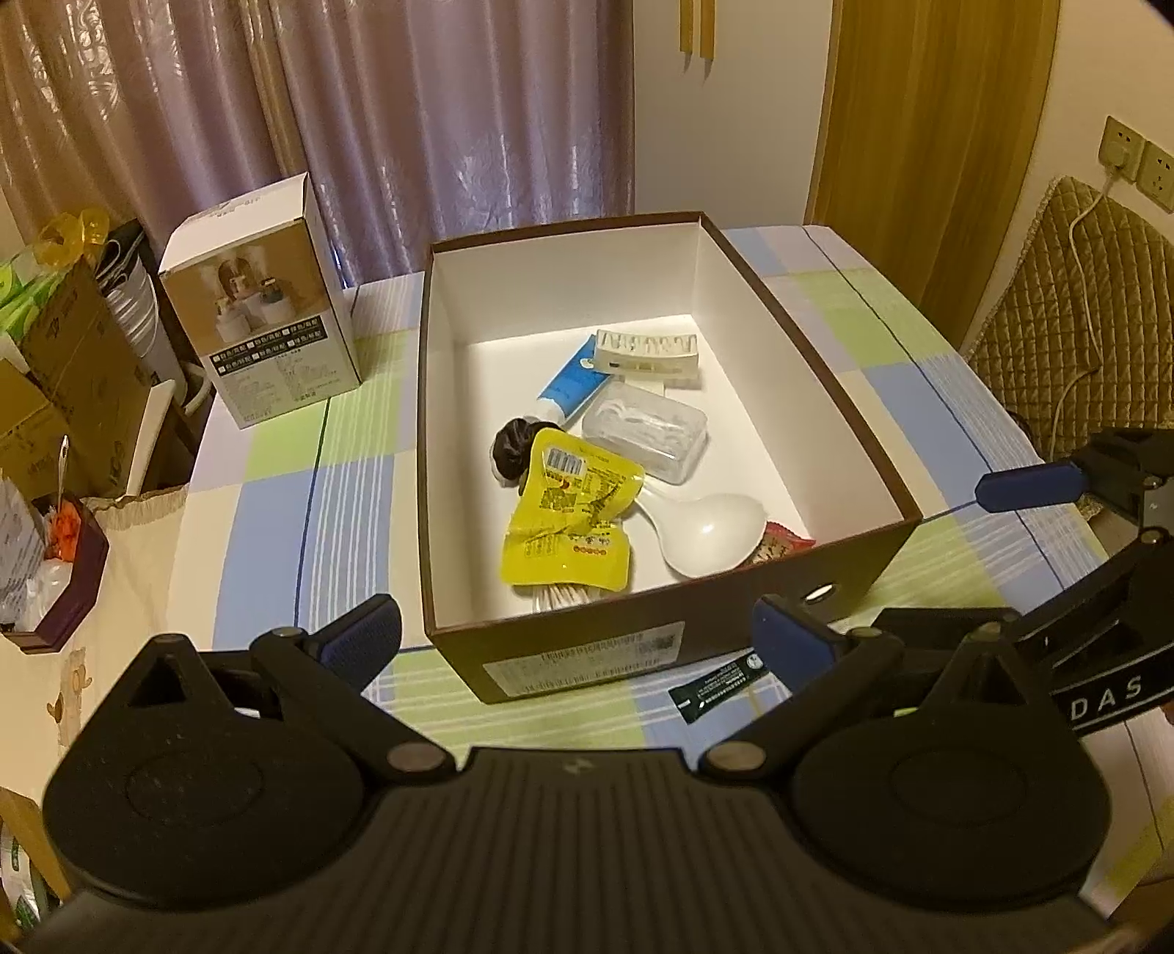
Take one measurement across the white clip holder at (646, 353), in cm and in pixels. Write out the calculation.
Physical size ≈ 8.2 cm
Opposite edges: (594, 352), (698, 358)
Size in the image = sqrt((698 - 594)^2 + (358 - 352)^2) = 104 px
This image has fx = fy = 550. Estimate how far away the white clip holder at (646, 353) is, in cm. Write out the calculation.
Distance = focal length * physical size / size in the image = 550 * 8.2 / 104 = 43.4 cm
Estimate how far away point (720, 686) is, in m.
0.289
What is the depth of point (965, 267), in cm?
76.4
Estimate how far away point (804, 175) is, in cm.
62.5
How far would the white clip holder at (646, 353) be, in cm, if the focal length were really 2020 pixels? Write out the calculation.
Distance = focal length * physical size / size in the image = 2020 * 8.2 / 104 = 159.3 cm
